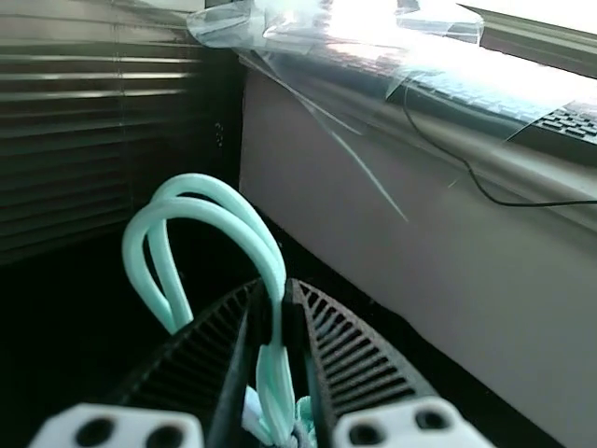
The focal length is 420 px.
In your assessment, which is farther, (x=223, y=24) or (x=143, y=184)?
(x=143, y=184)

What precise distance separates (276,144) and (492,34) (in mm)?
431

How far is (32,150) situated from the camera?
53.8 centimetres

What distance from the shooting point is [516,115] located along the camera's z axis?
1.263 feet

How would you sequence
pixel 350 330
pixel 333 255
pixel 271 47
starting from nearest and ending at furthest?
1. pixel 350 330
2. pixel 271 47
3. pixel 333 255

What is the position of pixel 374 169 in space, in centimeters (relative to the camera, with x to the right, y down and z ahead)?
(7.9, -6.6, 50.8)

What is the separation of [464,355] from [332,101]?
1.114 ft

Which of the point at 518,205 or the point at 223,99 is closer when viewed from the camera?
the point at 518,205

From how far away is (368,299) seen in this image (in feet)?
1.988

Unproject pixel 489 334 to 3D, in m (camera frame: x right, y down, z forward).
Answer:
(0.203, 0.124, 0.476)

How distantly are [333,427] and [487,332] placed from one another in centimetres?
45.6

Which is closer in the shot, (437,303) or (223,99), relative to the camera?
(437,303)

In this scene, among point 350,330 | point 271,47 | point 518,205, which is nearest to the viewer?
point 350,330

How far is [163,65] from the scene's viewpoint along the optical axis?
60.9 centimetres

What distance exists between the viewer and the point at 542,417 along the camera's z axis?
0.456 meters

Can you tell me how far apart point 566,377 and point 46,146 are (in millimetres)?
665

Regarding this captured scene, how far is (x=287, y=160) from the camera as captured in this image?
2.152 ft

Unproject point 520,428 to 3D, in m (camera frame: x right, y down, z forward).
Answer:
(0.231, 0.223, 0.458)

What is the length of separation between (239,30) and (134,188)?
0.992ft

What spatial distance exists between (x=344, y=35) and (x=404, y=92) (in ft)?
0.420

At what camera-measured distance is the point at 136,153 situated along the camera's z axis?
2.085 feet

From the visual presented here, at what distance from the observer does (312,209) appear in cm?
64.8

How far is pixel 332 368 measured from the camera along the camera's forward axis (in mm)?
95
